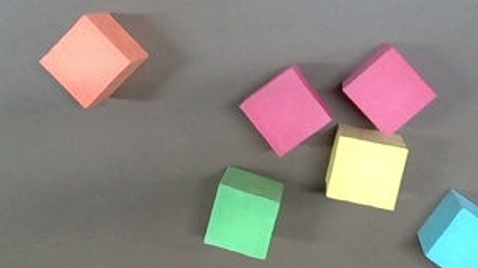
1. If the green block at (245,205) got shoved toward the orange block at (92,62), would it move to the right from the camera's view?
No.
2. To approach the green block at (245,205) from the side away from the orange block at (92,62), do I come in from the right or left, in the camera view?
Right.
